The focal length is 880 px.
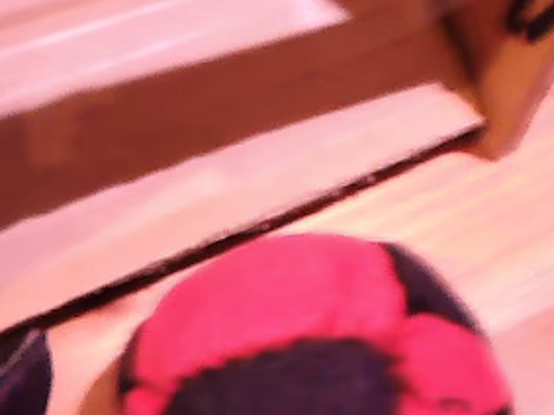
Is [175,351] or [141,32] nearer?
[175,351]

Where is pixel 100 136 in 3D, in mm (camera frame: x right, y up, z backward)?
(-34, 14, -170)

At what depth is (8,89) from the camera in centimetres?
16.4

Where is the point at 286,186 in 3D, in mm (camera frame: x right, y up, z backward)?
(2, 4, -184)

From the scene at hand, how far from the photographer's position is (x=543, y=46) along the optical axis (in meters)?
0.182

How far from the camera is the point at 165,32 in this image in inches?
6.93

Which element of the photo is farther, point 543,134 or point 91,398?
point 543,134

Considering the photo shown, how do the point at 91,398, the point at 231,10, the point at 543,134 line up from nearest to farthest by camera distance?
the point at 91,398 → the point at 231,10 → the point at 543,134

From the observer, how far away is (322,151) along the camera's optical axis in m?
0.187

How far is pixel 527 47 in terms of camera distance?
18.5 centimetres

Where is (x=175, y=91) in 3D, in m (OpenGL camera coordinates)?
(-0.020, 0.023, -0.176)

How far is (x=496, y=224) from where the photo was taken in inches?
7.66

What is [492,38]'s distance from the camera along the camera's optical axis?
0.192 meters

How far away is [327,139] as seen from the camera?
0.616 feet

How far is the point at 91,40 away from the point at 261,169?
0.140ft

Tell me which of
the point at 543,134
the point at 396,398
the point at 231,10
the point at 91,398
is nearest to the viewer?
the point at 396,398

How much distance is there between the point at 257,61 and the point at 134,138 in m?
0.031

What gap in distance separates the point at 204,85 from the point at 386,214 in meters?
0.049

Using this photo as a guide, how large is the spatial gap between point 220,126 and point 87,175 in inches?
1.14

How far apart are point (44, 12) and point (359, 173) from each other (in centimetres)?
7.3

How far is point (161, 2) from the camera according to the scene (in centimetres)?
17.6

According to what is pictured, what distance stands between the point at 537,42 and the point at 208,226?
7.8 cm

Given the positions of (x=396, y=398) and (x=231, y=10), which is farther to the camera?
(x=231, y=10)
